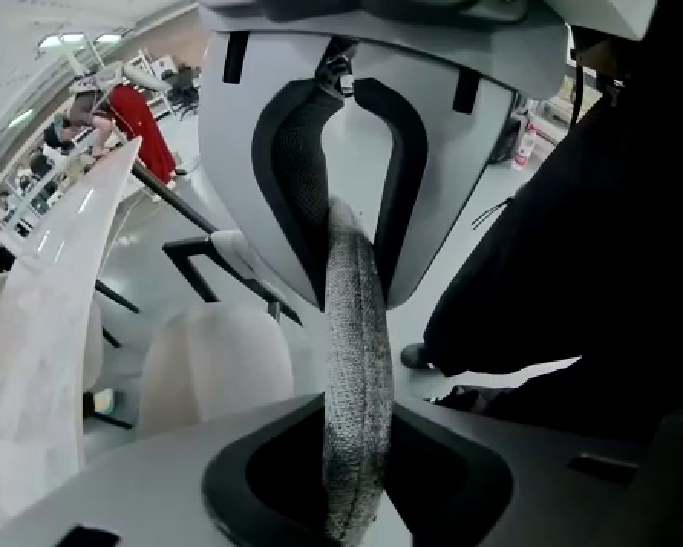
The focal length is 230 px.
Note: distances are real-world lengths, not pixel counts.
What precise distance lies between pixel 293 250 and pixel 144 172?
0.887 metres

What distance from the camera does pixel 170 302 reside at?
3.859 feet

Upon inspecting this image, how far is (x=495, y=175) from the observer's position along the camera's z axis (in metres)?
1.300

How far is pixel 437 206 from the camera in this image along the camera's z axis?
0.096 m

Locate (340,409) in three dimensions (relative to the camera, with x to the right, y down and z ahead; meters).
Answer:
(0.000, 0.043, 0.066)

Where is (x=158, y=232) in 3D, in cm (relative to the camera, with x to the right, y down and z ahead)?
(-141.3, -32.7, 151.7)

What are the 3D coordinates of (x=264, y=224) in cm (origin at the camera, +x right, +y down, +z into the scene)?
(-3.6, -2.3, 10.5)

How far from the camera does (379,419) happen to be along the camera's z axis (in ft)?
0.212

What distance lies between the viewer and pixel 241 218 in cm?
10.5

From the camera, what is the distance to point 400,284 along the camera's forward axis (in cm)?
11.0

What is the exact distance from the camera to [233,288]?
1193 mm

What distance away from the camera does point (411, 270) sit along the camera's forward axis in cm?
10.7

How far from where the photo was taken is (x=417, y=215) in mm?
98

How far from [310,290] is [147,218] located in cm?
230.8
